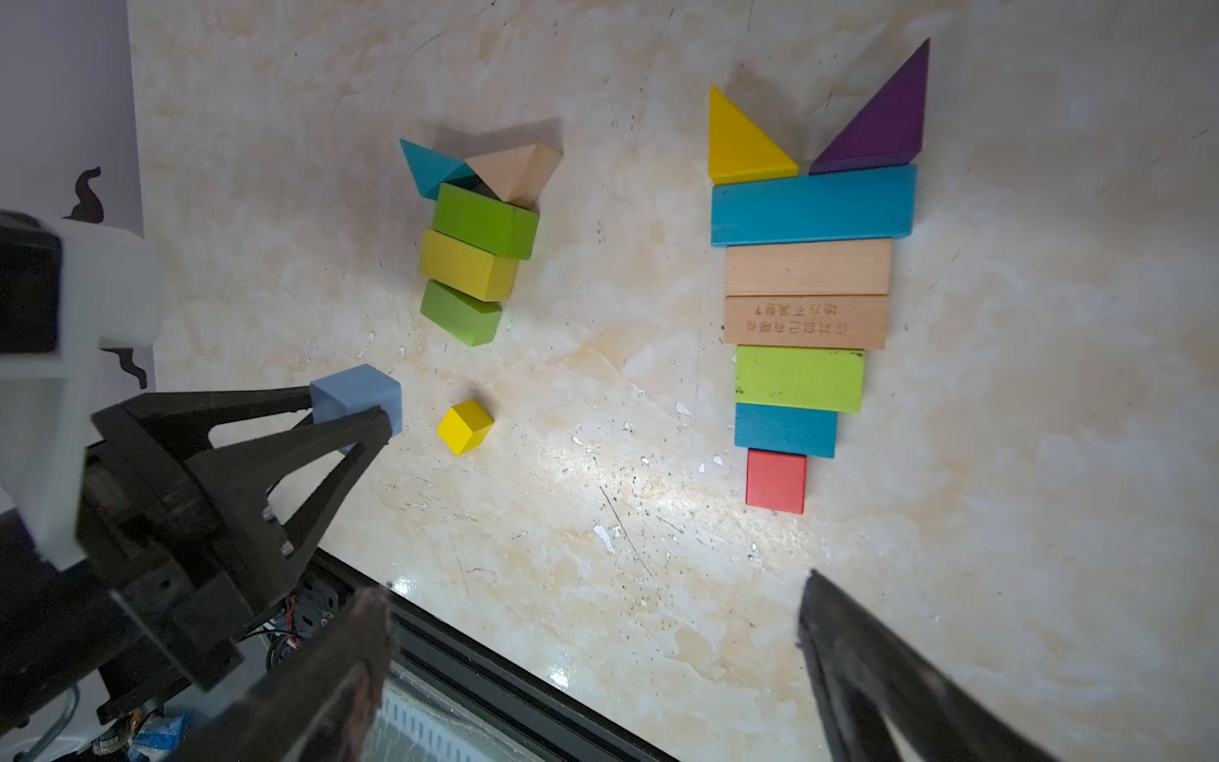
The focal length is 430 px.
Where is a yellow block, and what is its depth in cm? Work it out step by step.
Position in the image: (472, 263)
Edge pixels: (421, 251), (512, 285)
Apparent size = sqrt((512 - 421)**2 + (285 - 251)**2) = 97 px
True size ~ 6.6 cm
Distance from the camera = focal length * true size / apparent size = 430 * 6.6 / 97 = 29.3 cm
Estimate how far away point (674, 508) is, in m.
0.28
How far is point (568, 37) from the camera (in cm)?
26.4
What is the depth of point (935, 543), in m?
0.22
